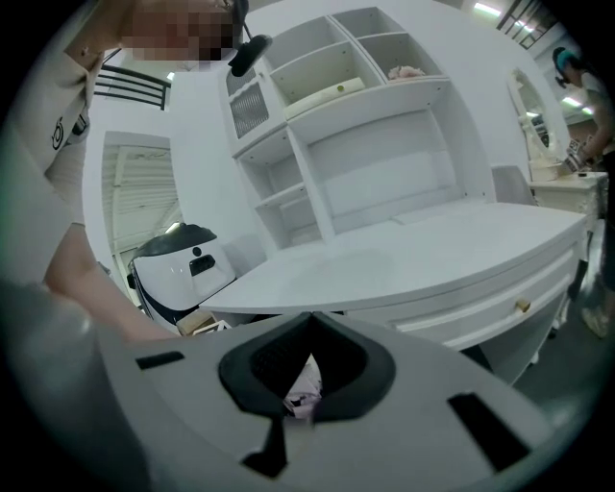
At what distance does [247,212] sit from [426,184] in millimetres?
1028

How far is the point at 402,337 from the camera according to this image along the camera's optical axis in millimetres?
62

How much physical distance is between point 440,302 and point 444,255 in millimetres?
88

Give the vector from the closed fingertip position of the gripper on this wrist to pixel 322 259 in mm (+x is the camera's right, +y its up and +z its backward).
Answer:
(38, 5, -290)

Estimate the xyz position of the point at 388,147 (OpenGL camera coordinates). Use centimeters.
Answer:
(36.9, 45.2, -57.2)

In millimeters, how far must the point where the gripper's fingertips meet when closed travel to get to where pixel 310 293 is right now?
137

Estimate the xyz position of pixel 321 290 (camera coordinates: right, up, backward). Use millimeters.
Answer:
(18, -81, -237)

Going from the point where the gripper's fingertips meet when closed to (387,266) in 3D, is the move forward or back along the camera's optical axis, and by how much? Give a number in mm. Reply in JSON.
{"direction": "forward", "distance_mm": 130}

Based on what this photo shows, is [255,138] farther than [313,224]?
No

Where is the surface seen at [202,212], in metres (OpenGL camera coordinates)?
(-0.934, 0.255, -1.070)

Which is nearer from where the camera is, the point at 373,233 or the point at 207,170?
the point at 373,233

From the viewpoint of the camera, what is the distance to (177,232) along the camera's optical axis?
1.965 ft

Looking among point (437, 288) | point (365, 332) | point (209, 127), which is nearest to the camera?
point (365, 332)

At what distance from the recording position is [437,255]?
20.4cm

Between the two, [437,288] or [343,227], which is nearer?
[437,288]

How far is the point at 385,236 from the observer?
0.408 metres

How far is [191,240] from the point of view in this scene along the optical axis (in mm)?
652

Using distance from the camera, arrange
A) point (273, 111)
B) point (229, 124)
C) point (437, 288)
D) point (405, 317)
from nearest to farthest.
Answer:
point (437, 288)
point (405, 317)
point (273, 111)
point (229, 124)

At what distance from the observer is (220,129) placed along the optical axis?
2.610 ft

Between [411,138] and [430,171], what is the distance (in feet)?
0.594

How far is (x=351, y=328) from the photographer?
78mm

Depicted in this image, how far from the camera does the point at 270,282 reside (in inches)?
13.73

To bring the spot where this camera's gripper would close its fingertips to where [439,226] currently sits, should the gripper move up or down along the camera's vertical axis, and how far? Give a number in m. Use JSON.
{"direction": "up", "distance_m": 0.098}

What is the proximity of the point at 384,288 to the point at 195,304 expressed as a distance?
80.1 cm

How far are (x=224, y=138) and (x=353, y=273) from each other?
3.873 ft

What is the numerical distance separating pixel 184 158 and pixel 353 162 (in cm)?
149.8

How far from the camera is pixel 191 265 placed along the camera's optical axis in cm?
61.2
